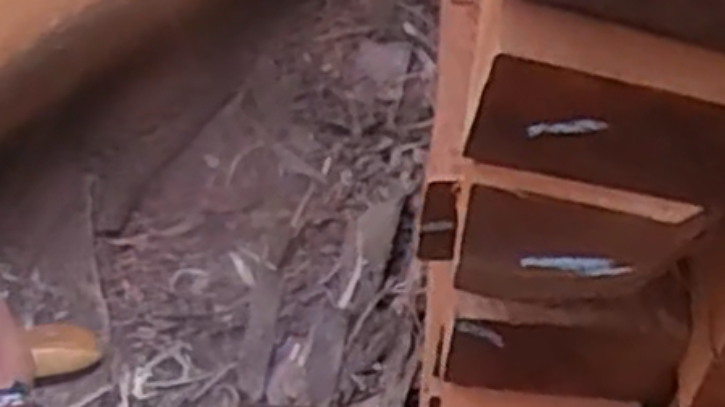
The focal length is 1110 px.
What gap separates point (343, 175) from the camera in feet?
4.26

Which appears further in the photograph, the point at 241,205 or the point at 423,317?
the point at 241,205

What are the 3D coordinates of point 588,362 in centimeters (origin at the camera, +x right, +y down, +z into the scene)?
(12.4, 8.7, 60.1)

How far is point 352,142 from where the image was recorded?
4.349 feet

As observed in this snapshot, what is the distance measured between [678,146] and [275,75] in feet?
3.26

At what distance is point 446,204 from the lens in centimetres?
56.2

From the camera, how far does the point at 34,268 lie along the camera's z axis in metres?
1.20

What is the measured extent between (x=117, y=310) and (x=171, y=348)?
8.3cm

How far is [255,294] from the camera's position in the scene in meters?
1.19

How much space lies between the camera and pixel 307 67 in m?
1.41

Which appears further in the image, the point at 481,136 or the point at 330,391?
the point at 330,391

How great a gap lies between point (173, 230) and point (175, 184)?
67 millimetres

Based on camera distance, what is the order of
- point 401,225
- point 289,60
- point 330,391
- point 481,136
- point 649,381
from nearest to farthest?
point 481,136, point 649,381, point 330,391, point 401,225, point 289,60

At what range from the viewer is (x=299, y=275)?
120.1 cm

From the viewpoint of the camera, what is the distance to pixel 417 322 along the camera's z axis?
111.3cm

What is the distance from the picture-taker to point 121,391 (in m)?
1.12

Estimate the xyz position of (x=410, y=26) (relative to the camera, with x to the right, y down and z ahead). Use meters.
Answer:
(0.063, -0.226, 1.441)

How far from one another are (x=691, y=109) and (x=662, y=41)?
0.03m

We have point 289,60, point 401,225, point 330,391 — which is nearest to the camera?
point 330,391

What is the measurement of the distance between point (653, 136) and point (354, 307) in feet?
2.43

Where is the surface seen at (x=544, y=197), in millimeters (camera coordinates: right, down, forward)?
(76, -2, 462)

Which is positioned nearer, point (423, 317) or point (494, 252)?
point (494, 252)

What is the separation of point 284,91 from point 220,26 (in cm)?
10.9
